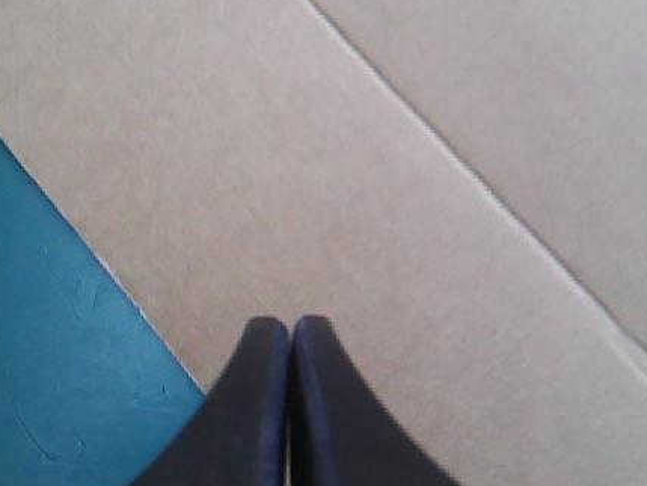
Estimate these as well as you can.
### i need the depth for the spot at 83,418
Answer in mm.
Relative to the camera, the spot at 83,418 sits at a depth of 206 mm.

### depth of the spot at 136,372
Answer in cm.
The camera is separated from the spot at 136,372 by 20.9 cm.

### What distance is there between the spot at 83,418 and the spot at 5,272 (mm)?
The direct distance between the spot at 83,418 and the spot at 5,272 works out to 47 mm.

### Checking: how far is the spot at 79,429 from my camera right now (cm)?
The spot at 79,429 lies at roughly 20.6 cm from the camera.

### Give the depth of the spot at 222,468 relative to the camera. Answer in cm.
In camera coordinates, the spot at 222,468 has a depth of 7.8 cm.

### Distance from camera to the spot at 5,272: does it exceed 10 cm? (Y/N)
Y

